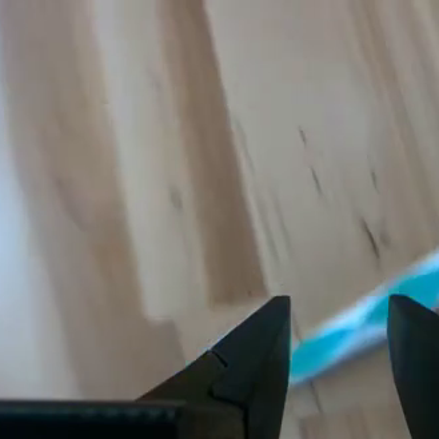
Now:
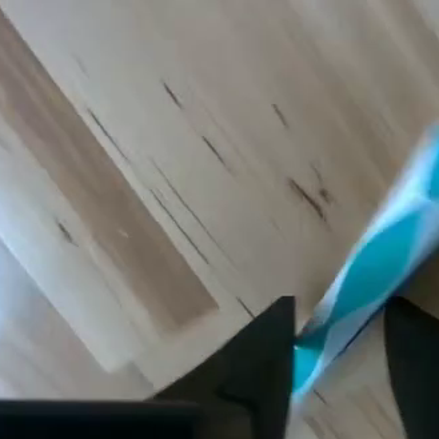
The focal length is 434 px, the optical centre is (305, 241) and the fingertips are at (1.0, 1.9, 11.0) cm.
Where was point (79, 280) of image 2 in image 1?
[166, 239]
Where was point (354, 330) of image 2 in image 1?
[363, 346]
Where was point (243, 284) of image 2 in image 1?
[295, 283]
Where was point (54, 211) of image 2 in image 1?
[176, 183]
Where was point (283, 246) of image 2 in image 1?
[339, 266]
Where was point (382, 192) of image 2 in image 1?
[427, 251]
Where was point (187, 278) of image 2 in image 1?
[253, 265]
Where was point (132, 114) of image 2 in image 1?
[269, 139]
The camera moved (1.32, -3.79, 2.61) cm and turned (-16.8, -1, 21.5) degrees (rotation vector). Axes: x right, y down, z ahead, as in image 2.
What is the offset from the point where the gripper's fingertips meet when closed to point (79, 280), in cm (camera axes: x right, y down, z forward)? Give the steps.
Match in image 1: (166, 239)
Lens distortion: small
Without the rotation = (166, 239) rotated by (16.8, 1, -21.5) degrees = (156, 164)
Parallax in y = 164 - 280 = -116 px
Pixels from centre = 164 - 241 = -77 px
Depth = (focal length * move down - pixels from centre * move ahead) / parallax = (434 * (-3.79) - (-77) * 2.61) / (-116) = (-1644.86 - (-200.97)) / (-116) = -1443.89 / (-116) = 12.4 cm
Right of the camera = (x - centre x) * depth / focal length = (79 - 305) * 12.4 / 434 = -6.5 cm
Down from the camera = (y - centre y) * depth / focal length = (280 - 241) * 12.4 / 434 = 1.1 cm
Offset = (right, down, depth) - fingertips = (-6.5, 1.1, 12.4) - (1.0, 1.9, 11.0) = (-7.5, -0.8, 1.4) cm
Is that point where the fingertips would close? no
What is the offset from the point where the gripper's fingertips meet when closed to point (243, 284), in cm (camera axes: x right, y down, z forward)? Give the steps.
Match in image 1: (295, 283)
Lens distortion: small
Without the rotation = (295, 283) rotated by (16.8, 1, -21.5) degrees = (295, 157)
Parallax in y = 157 - 284 = -127 px
Pixels from centre = 157 - 241 = -84 px
Depth = (focal length * move down - pixels from centre * move ahead) / parallax = (434 * (-3.79) - (-84) * 2.61) / (-127) = (-1644.86 - (-219.24)) / (-127) = -1425.62 / (-127) = 11.2 cm
Right of the camera = (x - centre x) * depth / focal length = (243 - 305) * 11.2 / 434 = -1.6 cm
Down from the camera = (y - centre y) * depth / focal length = (284 - 241) * 11.2 / 434 = 1.1 cm
Offset = (right, down, depth) - fingertips = (-1.6, 1.1, 11.2) - (1.0, 1.9, 11.0) = (-2.6, -0.8, 0.2) cm
Is that point where the fingertips would close? maybe
